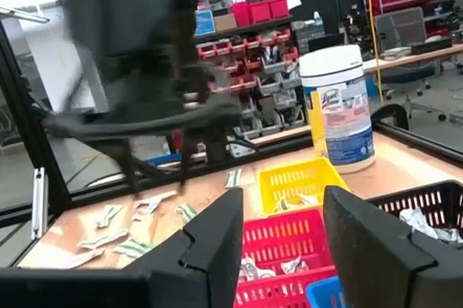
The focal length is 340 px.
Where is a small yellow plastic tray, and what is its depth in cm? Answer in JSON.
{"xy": [304, 176], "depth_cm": 52.9}
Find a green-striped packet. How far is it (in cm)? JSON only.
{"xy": [183, 211], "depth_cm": 59.1}
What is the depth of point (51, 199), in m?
0.710
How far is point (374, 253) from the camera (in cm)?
7.1
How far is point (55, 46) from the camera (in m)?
4.159
